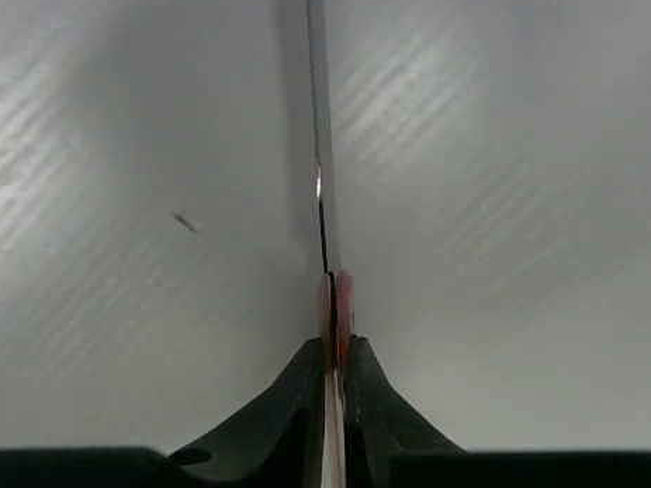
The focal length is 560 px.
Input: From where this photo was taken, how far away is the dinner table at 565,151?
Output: 0.142 m
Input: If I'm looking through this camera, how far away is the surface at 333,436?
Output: 0.083 m
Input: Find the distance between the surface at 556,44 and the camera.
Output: 0.130 m
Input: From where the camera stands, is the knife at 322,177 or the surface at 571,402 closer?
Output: the knife at 322,177
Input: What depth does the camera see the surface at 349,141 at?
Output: 0.132 m
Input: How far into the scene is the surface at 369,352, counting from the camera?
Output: 0.130 m
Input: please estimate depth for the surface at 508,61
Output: 0.130 m
